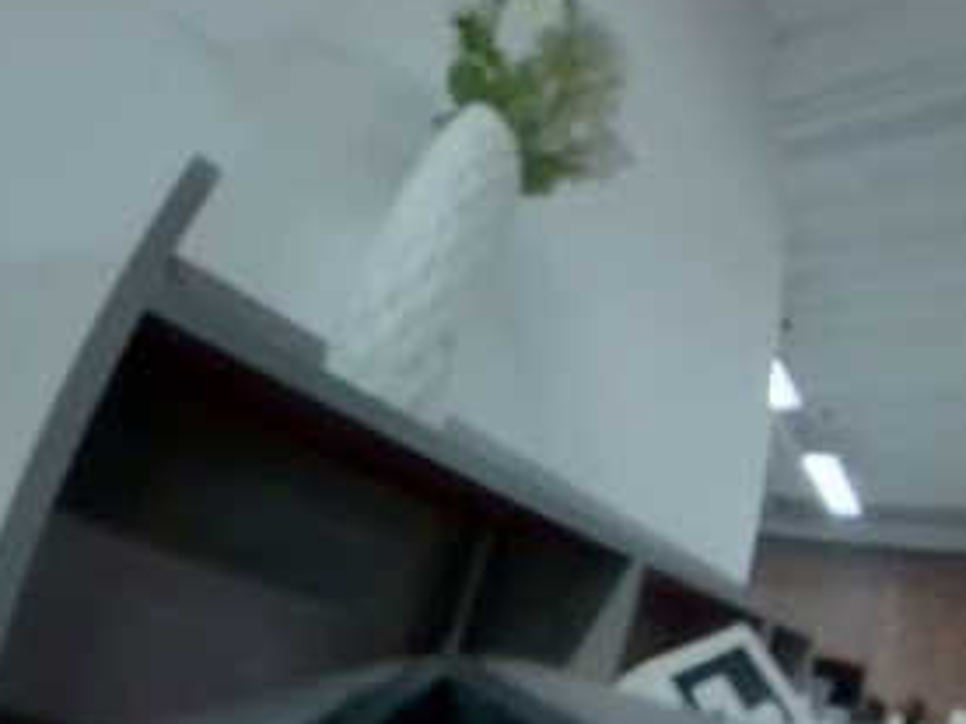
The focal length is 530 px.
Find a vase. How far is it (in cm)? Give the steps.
Pixel: (432, 264)
Edges: (372, 235), (485, 273)
Span in the image = √((485 - 372)² + (273 - 235)²) = 119 px
Actual span ≈ 5.9 cm
Distance from the camera = focal length · actual span / span in the image = 530 · 5.9 / 119 = 26.3 cm
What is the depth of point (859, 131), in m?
1.38
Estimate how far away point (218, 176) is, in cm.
16.9
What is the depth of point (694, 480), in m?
0.66
